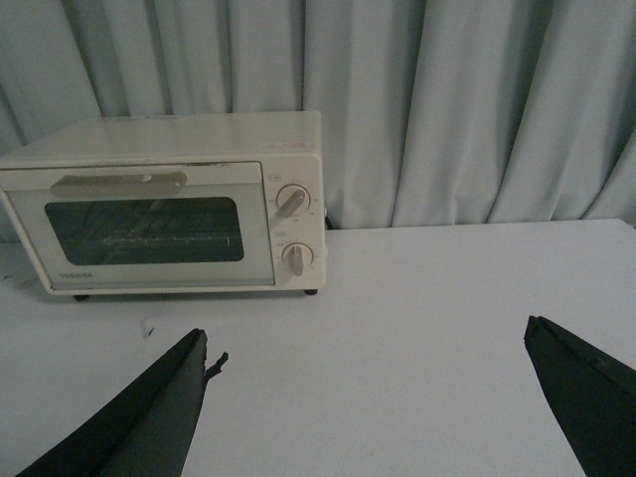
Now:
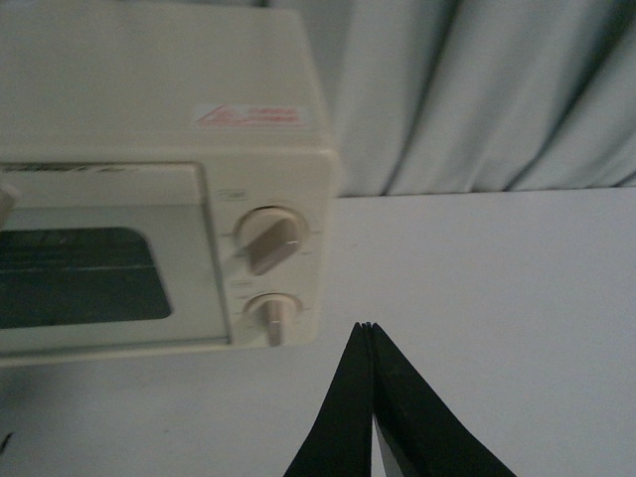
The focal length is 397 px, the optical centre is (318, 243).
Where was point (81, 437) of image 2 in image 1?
hidden
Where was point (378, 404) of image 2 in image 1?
on the gripper
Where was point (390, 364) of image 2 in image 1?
on the gripper
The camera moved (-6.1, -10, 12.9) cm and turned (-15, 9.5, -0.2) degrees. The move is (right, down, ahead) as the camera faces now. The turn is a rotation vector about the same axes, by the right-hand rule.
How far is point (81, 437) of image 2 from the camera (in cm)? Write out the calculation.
In image 1: hidden, so can't triangulate
Depth ≈ 27.8 cm
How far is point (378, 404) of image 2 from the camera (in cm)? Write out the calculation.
In image 1: it moves with the camera, so can't triangulate
Depth ≈ 8.1 cm
